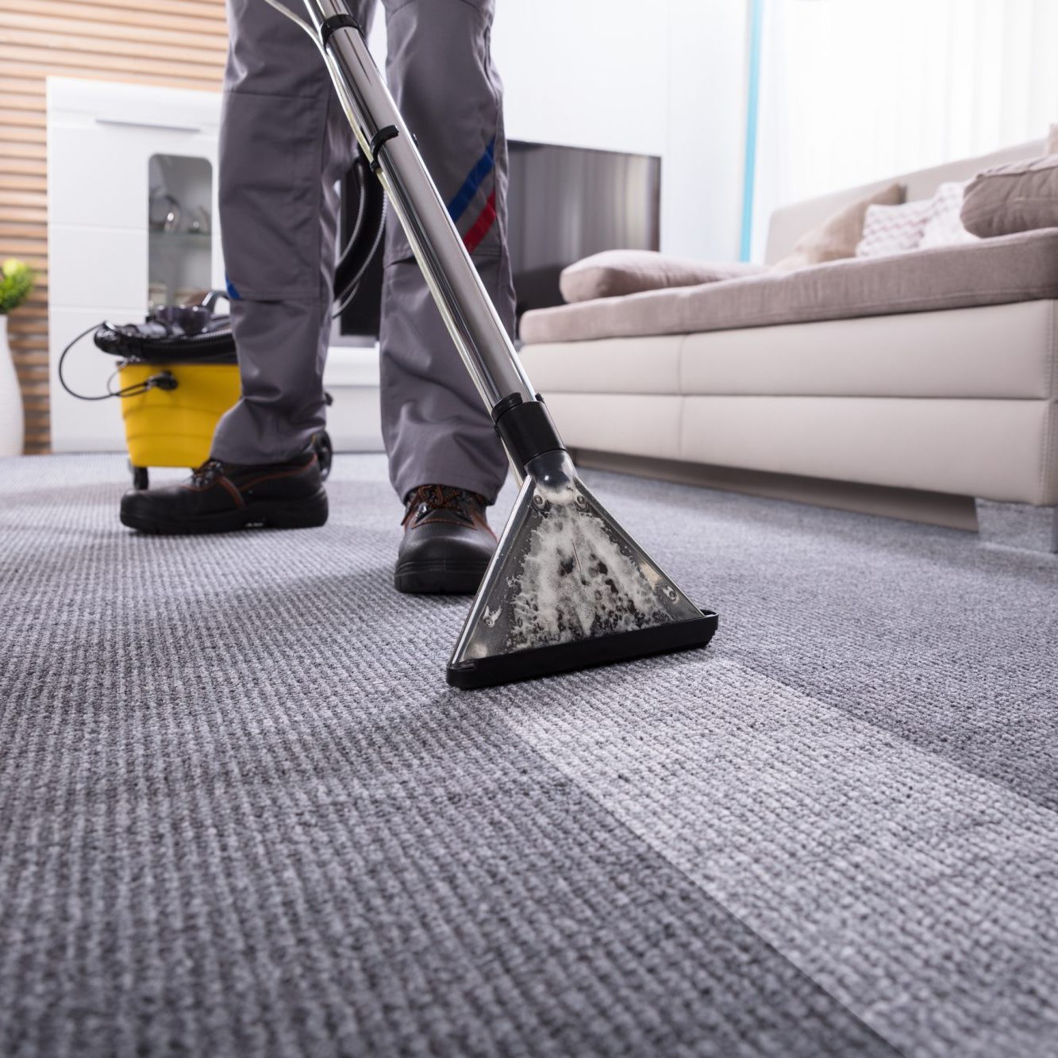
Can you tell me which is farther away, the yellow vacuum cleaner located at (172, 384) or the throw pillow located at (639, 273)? The throw pillow is the farther one.
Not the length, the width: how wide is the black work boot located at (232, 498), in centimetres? I'd estimate 9.4 cm.
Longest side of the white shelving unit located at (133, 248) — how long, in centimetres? About 119.6 cm.
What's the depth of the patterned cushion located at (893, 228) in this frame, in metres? The depth is 3.376 m.
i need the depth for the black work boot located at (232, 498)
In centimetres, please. 233.6 cm from the camera.
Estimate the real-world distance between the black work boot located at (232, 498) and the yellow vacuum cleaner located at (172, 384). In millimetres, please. Roughly 513 mm in a straight line.
